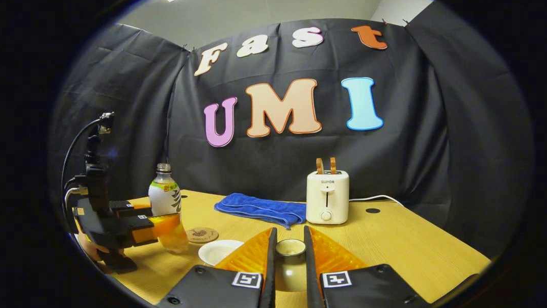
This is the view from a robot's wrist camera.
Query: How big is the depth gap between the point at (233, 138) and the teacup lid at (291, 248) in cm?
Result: By about 84.8 centimeters.
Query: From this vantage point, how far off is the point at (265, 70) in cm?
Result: Roughly 92.6 centimeters.
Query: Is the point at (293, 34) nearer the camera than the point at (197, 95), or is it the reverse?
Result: The point at (293, 34) is nearer the lens.
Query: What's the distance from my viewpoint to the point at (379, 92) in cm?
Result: 62.1 centimeters from the camera.
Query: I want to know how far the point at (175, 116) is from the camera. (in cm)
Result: Looks like 116.7 centimeters.
